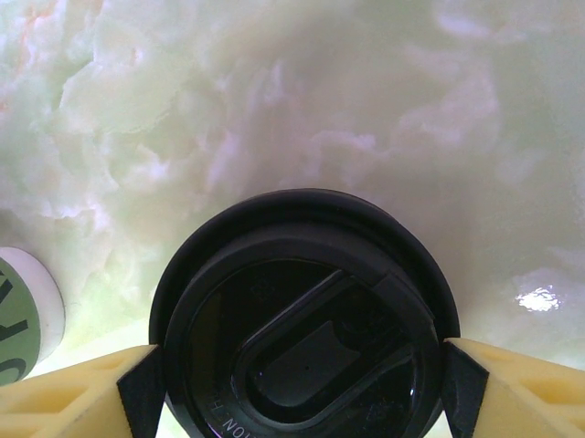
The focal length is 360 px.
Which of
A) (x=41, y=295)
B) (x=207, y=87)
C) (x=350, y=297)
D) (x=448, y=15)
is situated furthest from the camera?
(x=41, y=295)

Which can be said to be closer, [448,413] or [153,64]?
[448,413]

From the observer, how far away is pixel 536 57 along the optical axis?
10.4 centimetres

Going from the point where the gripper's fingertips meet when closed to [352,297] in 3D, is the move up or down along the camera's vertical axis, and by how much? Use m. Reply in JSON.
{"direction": "up", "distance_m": 0.018}

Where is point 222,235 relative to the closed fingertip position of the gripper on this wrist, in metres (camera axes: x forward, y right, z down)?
(0.005, -0.022, -0.032)

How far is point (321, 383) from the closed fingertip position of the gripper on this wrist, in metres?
0.008

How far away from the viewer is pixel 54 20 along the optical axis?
14.5 centimetres

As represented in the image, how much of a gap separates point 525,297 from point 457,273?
0.022 meters

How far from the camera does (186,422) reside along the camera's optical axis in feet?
0.315

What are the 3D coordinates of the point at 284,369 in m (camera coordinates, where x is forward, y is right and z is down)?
(0.092, -0.003, 0.039)

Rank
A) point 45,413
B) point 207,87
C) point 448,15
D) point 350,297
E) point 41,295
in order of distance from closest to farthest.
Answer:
point 45,413, point 350,297, point 448,15, point 207,87, point 41,295

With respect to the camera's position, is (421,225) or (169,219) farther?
(169,219)

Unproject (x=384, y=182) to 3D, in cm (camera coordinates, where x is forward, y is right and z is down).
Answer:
(12.1, 3.0, -1.2)

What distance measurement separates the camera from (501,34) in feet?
0.346

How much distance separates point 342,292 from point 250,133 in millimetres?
72

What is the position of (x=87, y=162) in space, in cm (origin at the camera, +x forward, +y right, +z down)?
(15.1, -8.9, -2.4)

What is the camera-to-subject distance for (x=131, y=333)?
0.519 ft

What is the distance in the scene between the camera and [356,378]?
9.0cm

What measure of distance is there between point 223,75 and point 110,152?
5.9cm

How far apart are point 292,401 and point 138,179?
105 millimetres

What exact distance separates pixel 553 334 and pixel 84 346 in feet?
0.629

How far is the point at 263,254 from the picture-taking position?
0.085m

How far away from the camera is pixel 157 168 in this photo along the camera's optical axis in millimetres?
143

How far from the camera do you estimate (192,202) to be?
141 mm

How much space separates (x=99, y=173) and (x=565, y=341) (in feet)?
0.603

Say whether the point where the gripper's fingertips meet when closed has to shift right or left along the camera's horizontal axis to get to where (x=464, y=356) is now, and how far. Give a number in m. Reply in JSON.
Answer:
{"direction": "right", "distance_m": 0.036}

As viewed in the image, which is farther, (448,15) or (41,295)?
(41,295)
